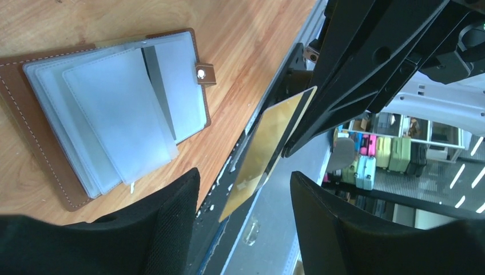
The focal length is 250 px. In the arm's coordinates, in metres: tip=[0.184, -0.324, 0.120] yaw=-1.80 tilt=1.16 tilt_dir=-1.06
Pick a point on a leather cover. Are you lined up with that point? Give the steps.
Leather cover: pixel (15, 90)
Going straight down, the gripper lands at: (245, 170)
Gap right in the picture ≈ -0.069 m
Gap up in the picture ≈ 0.045 m
Picture right, in the arm's axes = (cos(yaw), sin(yaw)) = (cos(-1.80), sin(-1.80)) = (-0.227, -0.974)
Picture up, in the arm's axes = (-sin(yaw), cos(yaw)) = (0.974, -0.227)
Move = gap right × picture right + gap up × picture up = -0.069 × (-0.227, -0.974) + 0.045 × (0.974, -0.227) = (0.059, 0.057) m
New position = tip + move = (0.184, -0.324) + (0.059, 0.057) = (0.243, -0.267) m
Length of the move = √(0.059² + 0.057²) = 0.082 m
Lined up (within 0.02 m)? 0.082 ≥ 0.02, so no
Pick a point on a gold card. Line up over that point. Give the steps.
Gold card: pixel (277, 125)
Going straight down, the gripper lands at: (245, 170)
Gap right in the picture ≈ -0.004 m
Gap up in the picture ≈ 0.030 m
Picture right, in the arm's axes = (cos(yaw), sin(yaw)) = (cos(-1.80), sin(-1.80)) = (-0.227, -0.974)
Picture up, in the arm's axes = (-sin(yaw), cos(yaw)) = (0.974, -0.227)
Move = gap right × picture right + gap up × picture up = -0.004 × (-0.227, -0.974) + 0.030 × (0.974, -0.227) = (0.030, -0.003) m
New position = tip + move = (0.184, -0.324) + (0.030, -0.003) = (0.214, -0.327) m
Length of the move = √(0.030² + (-0.003)²) = 0.030 m
Lined up before the move (within 0.02 m)? 0.030 ≥ 0.02, so no
